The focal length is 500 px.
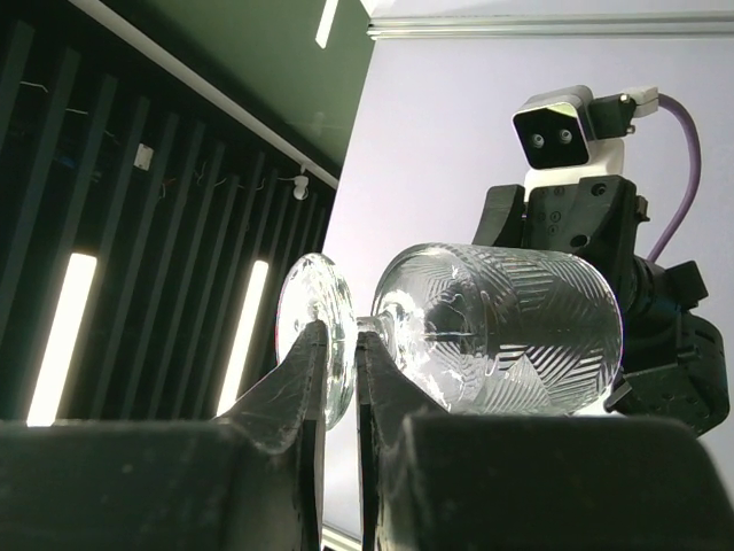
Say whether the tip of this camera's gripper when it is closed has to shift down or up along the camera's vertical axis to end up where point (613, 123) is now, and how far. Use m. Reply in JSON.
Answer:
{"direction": "up", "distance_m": 0.104}

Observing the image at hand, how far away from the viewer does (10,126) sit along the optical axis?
55.54 inches

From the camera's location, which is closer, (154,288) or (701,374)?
(701,374)

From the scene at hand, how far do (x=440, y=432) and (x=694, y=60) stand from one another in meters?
1.027

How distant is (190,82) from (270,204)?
0.732m

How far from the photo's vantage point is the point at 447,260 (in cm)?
17.0

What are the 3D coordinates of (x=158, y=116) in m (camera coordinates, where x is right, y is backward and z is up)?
(-0.780, -1.827, 0.594)

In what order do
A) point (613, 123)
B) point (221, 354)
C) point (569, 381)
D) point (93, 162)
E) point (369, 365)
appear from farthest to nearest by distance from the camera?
point (221, 354)
point (93, 162)
point (613, 123)
point (569, 381)
point (369, 365)

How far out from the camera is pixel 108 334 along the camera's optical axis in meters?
1.794

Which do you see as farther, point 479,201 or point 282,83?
point 282,83

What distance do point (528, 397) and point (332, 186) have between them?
8.659 ft

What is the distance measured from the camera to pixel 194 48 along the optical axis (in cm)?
179.3

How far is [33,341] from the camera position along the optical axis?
61.22 inches

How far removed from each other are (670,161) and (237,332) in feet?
6.594

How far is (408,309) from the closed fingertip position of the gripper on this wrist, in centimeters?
3.2

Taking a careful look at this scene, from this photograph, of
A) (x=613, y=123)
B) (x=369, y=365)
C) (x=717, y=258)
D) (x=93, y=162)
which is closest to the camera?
(x=369, y=365)

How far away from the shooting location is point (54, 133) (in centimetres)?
146.0

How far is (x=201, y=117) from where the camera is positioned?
6.521 feet

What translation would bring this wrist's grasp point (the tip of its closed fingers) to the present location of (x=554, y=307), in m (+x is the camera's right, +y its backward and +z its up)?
(0.072, -0.024, 0.006)

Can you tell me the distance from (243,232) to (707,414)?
2136 millimetres

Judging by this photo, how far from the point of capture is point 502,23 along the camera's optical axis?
0.935 meters

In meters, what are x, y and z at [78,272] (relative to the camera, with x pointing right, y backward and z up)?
(-0.960, -1.615, 0.010)

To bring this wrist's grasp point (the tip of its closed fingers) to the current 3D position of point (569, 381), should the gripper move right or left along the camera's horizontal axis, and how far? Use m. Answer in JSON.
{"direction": "right", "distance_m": 0.078}

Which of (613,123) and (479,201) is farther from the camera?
(479,201)

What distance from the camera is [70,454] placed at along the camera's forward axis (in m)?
0.033

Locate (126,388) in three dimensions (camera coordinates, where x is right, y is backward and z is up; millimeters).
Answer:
(-946, -1914, -444)

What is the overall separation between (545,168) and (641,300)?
0.100 m
